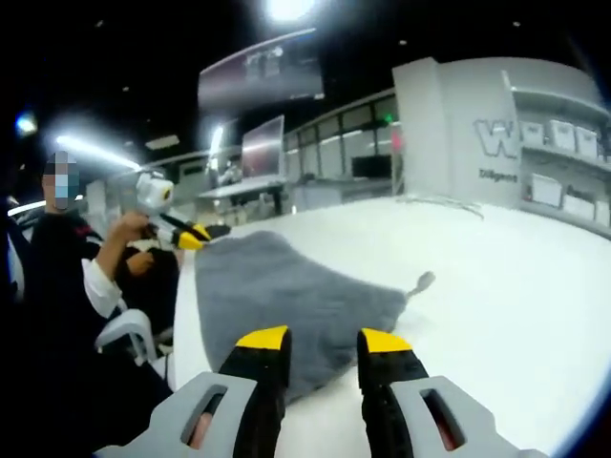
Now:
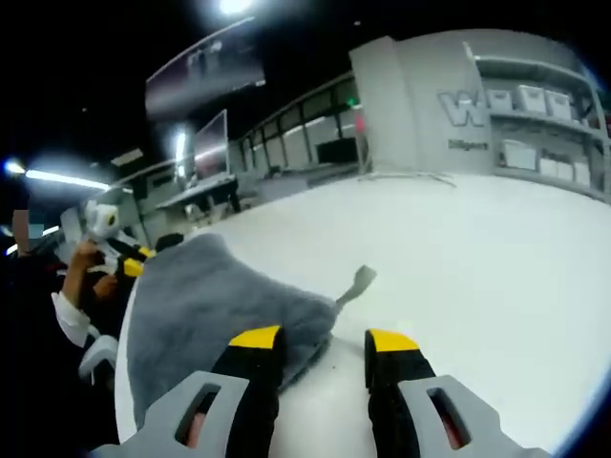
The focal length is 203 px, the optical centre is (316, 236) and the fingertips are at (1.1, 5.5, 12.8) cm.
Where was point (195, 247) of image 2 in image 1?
[258, 241]
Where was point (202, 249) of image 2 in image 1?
[268, 244]
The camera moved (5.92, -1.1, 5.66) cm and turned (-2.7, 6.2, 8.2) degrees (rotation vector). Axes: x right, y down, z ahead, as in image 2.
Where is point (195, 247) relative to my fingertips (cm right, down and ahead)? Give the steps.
Match in image 1: (258, 241)
Lens distortion: too large to triangulate
Depth by eye ≈ 28.6 cm
Right of the camera ≈ -19.7 cm
Down from the camera ≈ 1.8 cm
From the fingertips = (right, down, depth) - fingertips = (-19.7, 1.8, 28.6) - (1.1, 5.5, 12.8) = (-20.8, -3.7, 15.8) cm
Is that point where the fingertips would close? no
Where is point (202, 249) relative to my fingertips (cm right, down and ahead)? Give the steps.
Match in image 1: (268, 244)
Lens distortion: too large to triangulate
Depth by eye ≈ 27.6 cm
Right of the camera ≈ -17.5 cm
Down from the camera ≈ 2.0 cm
From the fingertips = (right, down, depth) - fingertips = (-17.5, 2.0, 27.6) - (1.1, 5.5, 12.8) = (-18.6, -3.5, 14.8) cm
Is that point where the fingertips would close? no
